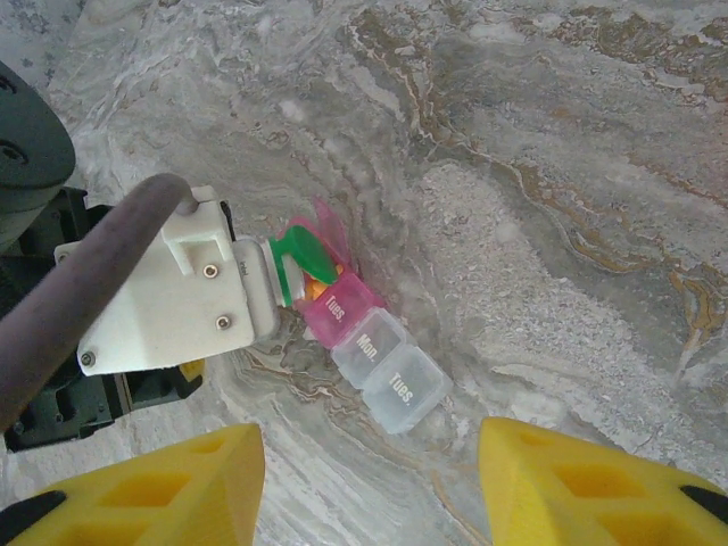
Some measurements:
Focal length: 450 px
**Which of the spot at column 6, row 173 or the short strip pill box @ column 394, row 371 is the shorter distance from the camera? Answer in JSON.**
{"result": "spot at column 6, row 173"}

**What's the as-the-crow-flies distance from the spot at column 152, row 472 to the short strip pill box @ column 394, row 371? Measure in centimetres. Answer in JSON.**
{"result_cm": 16.3}

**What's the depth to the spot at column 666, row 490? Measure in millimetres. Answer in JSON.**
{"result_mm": 62}

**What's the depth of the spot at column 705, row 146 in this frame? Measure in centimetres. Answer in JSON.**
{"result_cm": 21.0}

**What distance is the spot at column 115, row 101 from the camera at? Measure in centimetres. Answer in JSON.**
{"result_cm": 48.1}

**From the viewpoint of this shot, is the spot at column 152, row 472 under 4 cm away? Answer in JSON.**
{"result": false}

